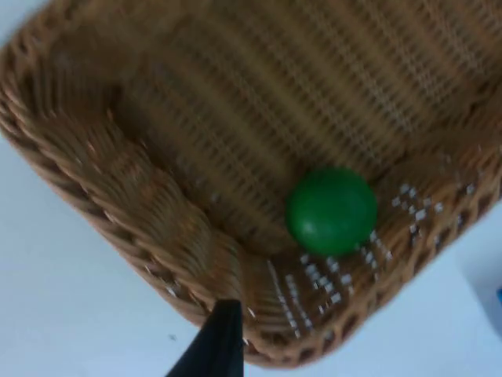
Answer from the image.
Estimate where the ball is relative to the camera in 3D, returning x, y, z in inches with axes x right, y down, z forward.
Answer:
(1.4, 0.3, 8.6)
